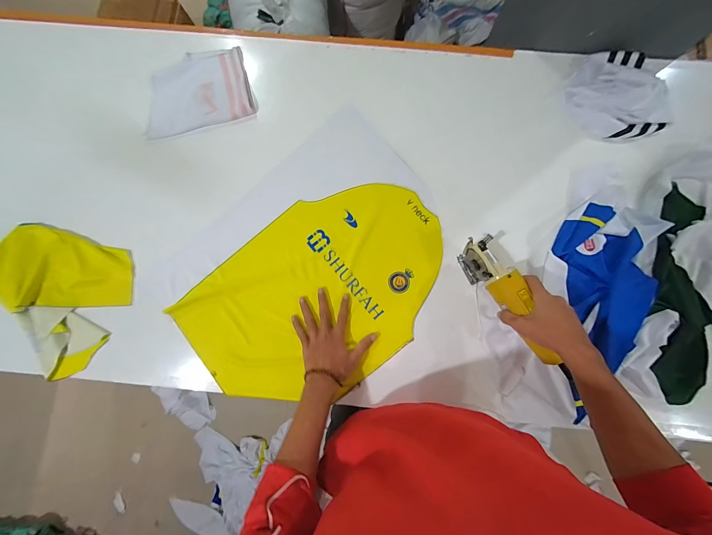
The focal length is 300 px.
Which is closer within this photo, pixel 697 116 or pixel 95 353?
pixel 95 353

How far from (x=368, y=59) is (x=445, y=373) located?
26.69 inches

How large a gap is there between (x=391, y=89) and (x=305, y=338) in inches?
22.31

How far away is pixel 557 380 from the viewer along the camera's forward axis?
0.556 m

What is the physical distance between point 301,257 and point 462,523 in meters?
0.471

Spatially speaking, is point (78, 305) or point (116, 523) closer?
point (78, 305)

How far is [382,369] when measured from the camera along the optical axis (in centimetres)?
57.8

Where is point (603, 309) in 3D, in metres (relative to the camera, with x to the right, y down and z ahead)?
(0.469, 0.079, 0.569)

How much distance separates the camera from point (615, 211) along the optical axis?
0.598 m

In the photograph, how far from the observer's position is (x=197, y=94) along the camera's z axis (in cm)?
63.8

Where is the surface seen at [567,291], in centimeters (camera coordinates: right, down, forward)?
(41.2, 4.7, 58.5)

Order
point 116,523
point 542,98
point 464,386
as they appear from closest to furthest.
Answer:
point 464,386
point 542,98
point 116,523

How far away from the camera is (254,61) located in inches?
26.20

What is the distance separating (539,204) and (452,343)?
0.352m

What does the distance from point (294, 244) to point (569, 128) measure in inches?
24.52

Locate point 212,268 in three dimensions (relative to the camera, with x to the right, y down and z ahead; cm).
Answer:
(-29.5, 0.2, 61.8)

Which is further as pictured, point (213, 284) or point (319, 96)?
point (319, 96)

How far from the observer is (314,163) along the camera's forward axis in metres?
0.674

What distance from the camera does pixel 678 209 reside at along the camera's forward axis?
0.607 metres

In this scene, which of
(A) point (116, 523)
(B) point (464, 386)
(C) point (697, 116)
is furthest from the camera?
(A) point (116, 523)

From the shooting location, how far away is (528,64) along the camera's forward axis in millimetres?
674

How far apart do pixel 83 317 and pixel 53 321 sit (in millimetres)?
44

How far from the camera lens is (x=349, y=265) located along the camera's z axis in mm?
602
